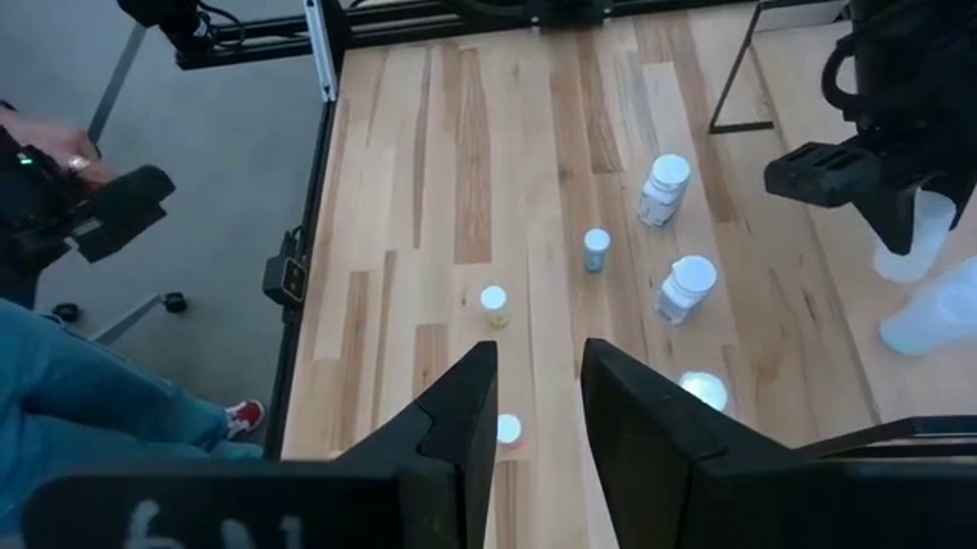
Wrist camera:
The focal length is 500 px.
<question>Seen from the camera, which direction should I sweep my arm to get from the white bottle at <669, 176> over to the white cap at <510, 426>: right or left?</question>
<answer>Left.</answer>
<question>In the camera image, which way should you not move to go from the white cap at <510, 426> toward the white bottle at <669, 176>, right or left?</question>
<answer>Left.</answer>
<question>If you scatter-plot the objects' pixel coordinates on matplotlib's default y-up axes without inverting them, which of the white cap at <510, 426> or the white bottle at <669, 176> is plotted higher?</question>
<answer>The white cap.</answer>
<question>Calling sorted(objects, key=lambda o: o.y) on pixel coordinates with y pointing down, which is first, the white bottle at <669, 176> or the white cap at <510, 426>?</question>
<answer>The white bottle.</answer>
